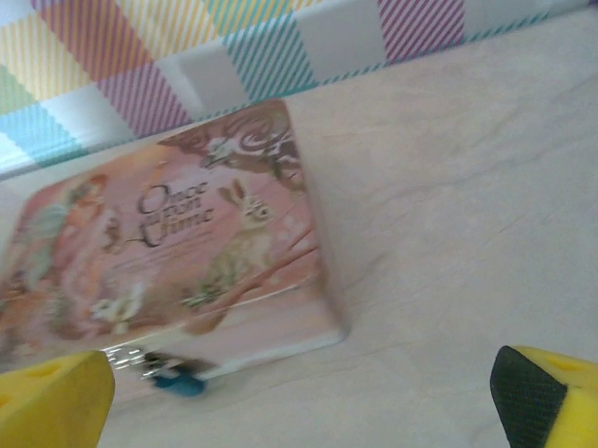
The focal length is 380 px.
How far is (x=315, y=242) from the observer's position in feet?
0.68

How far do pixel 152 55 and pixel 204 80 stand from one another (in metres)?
0.07

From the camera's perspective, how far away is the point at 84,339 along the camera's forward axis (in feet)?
0.71

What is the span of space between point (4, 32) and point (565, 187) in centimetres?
57.6

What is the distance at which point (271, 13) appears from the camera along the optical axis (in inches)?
16.23

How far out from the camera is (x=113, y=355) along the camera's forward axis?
212 mm

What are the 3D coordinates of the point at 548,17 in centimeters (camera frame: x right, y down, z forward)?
(27.6, -22.7, 42.0)

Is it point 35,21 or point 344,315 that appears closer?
point 344,315

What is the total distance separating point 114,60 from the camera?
450 mm

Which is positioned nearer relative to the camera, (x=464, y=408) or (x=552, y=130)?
(x=464, y=408)

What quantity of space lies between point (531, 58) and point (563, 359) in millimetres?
379

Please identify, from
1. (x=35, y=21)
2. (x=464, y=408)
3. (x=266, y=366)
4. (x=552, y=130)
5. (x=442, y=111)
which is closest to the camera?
(x=464, y=408)

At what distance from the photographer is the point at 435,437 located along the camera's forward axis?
21.0cm

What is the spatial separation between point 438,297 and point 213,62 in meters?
0.37

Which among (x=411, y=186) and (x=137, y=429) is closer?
(x=137, y=429)

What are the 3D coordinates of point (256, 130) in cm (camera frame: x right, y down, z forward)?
(-3.2, -7.0, 28.5)

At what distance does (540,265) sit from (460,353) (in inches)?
3.14

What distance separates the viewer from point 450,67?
396 mm

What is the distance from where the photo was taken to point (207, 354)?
0.24 meters

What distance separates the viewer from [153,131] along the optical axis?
526mm

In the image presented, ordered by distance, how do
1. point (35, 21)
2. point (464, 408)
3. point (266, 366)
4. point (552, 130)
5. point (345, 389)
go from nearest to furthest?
point (464, 408) < point (345, 389) < point (266, 366) < point (552, 130) < point (35, 21)

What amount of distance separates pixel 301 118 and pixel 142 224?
0.743ft

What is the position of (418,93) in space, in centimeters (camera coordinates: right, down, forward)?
(12.1, -13.2, 38.6)
